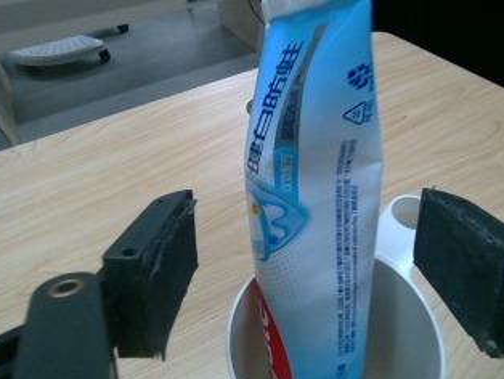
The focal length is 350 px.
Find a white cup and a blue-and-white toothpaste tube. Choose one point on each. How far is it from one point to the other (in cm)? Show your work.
White cup: pixel (405, 347), depth: about 14.1 cm
Blue-and-white toothpaste tube: pixel (313, 161), depth: about 10.0 cm
Gap across the image: about 8.3 cm
Depth gap = 14.1 - 10.0 = 4.1 cm
Total distance = sqrt(gap across the image^2 + depth gap^2) = sqrt(8.3^2 + 4.1^2) = 9.3 cm
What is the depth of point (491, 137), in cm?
34.2
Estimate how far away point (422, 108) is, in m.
0.38
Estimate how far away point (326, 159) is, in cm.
10.0
